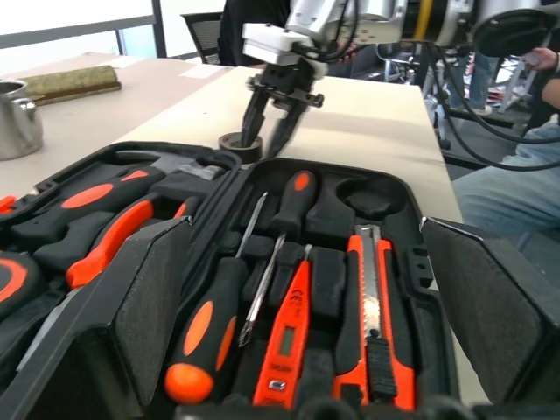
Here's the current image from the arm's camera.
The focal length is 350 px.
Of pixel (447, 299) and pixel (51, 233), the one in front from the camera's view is pixel (447, 299).
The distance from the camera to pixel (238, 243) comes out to 23.2 centimeters.
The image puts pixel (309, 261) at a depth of 22.3 centimeters.
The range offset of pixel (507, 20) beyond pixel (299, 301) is 10.0 centimeters.
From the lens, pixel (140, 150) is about 33.2 centimeters away.
